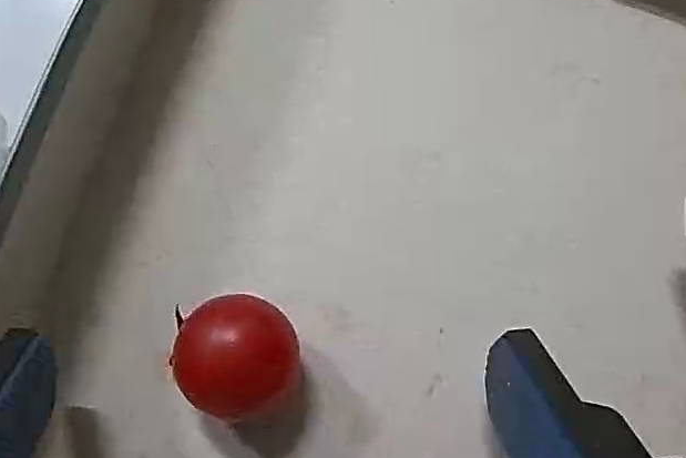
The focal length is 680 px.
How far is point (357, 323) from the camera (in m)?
0.132
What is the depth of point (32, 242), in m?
0.124
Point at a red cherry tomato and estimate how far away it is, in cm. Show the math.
Location: (235, 356)
Opposite edges: (183, 394), (286, 317)
Apparent span = sqrt((286 - 183)^2 + (394 - 317)^2) = 129 px
Physical span ≈ 2.2 cm
Depth = focal length * physical span / apparent span = 680 * 2.2 / 129 = 11.6 cm
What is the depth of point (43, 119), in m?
0.118
